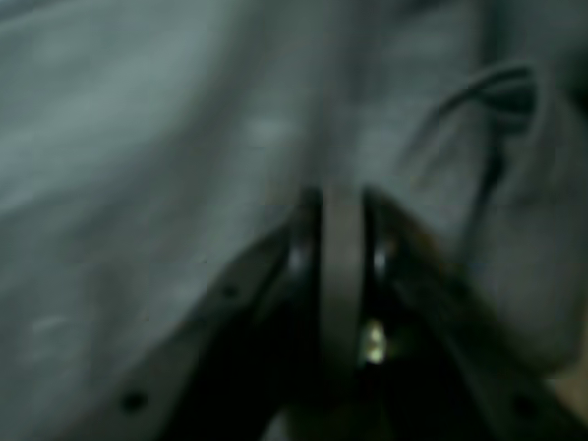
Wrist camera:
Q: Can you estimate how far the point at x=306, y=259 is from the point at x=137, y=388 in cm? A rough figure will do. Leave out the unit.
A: 4
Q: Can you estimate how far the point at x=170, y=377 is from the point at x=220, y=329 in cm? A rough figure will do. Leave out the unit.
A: 1
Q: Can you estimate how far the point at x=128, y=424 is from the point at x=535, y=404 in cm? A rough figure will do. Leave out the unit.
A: 5
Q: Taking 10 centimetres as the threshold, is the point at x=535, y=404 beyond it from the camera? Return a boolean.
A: False
